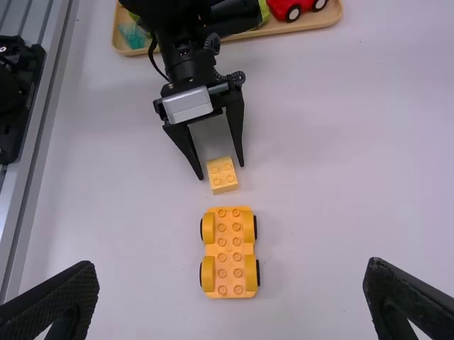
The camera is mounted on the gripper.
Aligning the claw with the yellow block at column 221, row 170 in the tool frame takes 1 centimeter to the left and 7 centimeters down.
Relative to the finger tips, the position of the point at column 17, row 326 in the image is lower.
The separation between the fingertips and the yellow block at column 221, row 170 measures 24 centimeters.
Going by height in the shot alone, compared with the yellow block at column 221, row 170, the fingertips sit lower.
